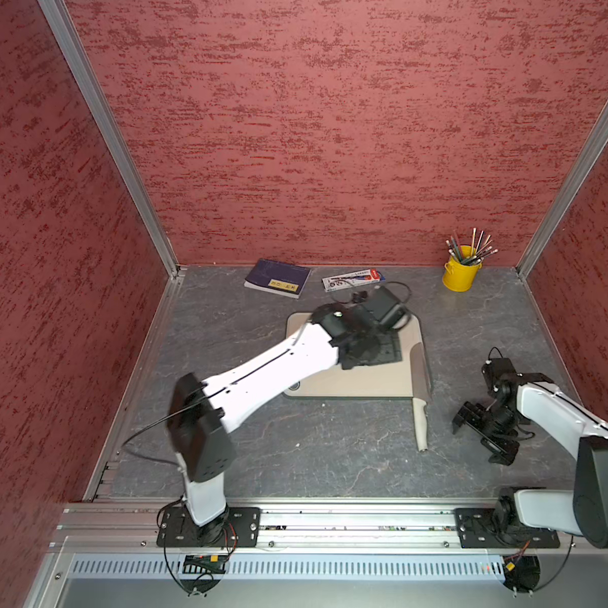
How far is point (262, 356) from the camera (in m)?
0.50
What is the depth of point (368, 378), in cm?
96.4
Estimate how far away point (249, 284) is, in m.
1.17
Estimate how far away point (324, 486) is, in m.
0.81
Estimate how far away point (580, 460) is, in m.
0.46
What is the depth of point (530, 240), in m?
1.19
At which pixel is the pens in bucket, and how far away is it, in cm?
(481, 246), 110.6 cm
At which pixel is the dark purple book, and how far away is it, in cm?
(280, 278), 118.4 cm
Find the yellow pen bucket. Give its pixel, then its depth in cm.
(459, 277), 112.9 cm
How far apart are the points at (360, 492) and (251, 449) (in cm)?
26.7
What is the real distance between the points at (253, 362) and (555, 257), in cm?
101.6
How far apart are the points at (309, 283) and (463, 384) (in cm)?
55.5
